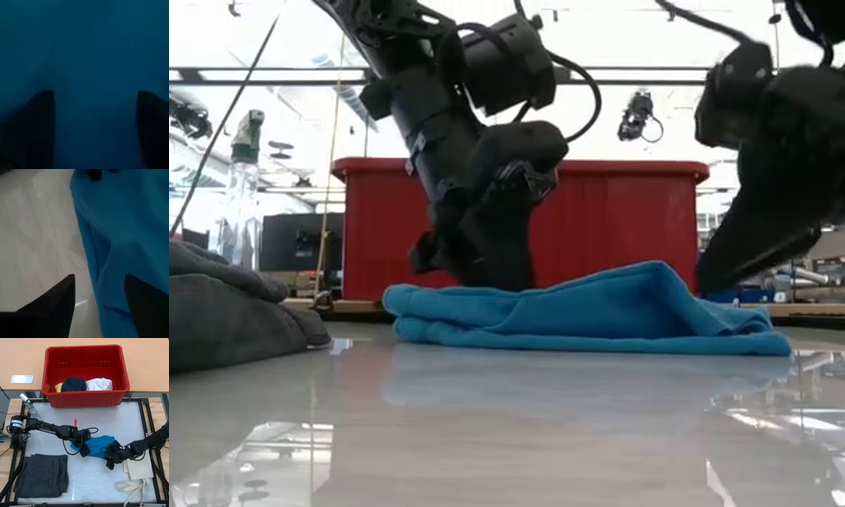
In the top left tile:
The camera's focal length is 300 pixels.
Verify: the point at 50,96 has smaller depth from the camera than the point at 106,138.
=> Yes
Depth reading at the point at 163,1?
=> 14.0 centimetres
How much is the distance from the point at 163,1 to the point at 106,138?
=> 6.8 centimetres
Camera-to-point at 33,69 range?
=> 11.9 centimetres
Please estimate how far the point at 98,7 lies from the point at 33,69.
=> 3.8 centimetres
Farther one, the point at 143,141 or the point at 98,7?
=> The point at 98,7
